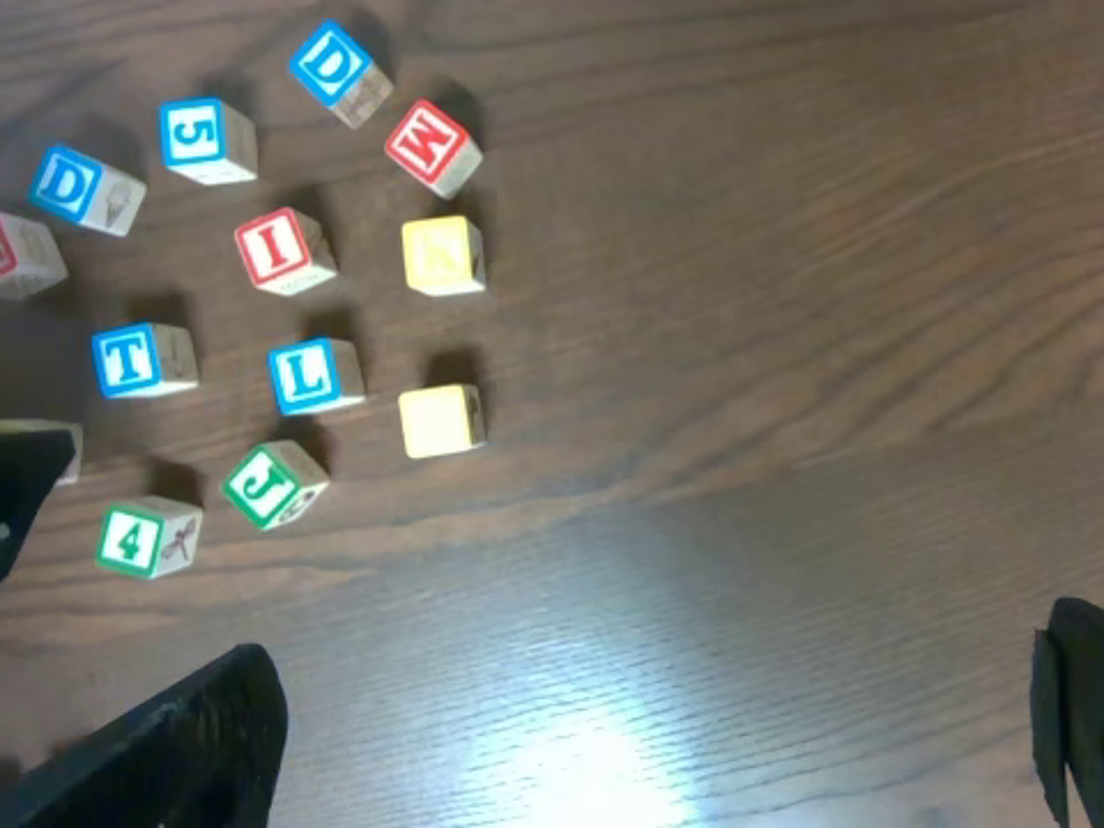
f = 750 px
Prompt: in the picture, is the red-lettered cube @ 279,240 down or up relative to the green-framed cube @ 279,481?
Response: up

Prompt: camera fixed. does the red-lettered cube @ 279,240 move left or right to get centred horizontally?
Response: right

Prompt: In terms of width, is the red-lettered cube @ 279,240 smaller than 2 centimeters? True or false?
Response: false

